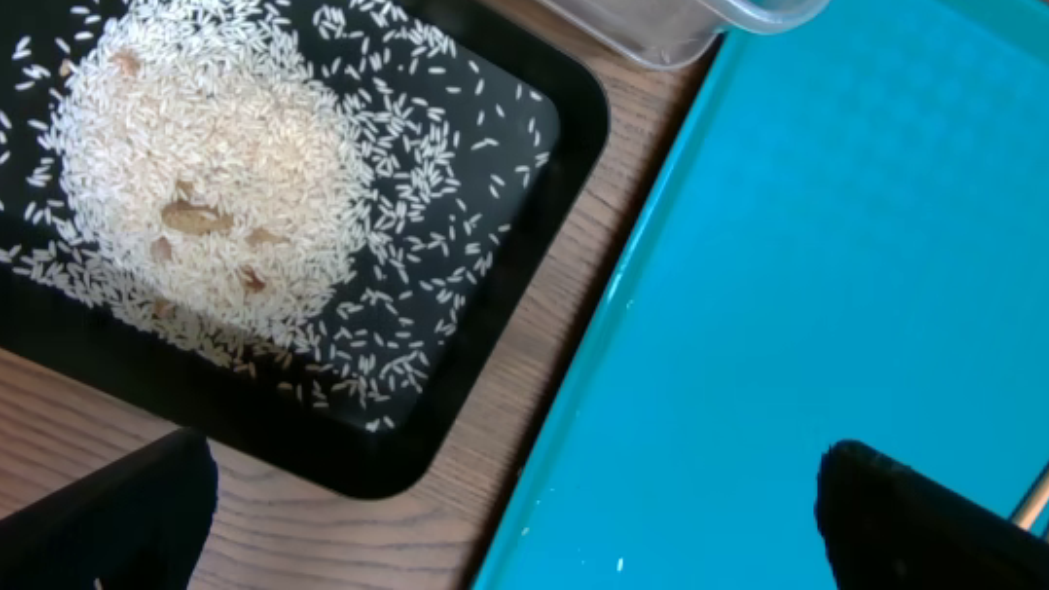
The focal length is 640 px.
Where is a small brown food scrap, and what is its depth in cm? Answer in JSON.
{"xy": [191, 219], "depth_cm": 25.2}
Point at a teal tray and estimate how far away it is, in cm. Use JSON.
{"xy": [874, 291], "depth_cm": 30.1}
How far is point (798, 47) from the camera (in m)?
0.280
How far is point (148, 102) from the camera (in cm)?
24.5
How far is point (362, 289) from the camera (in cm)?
26.7
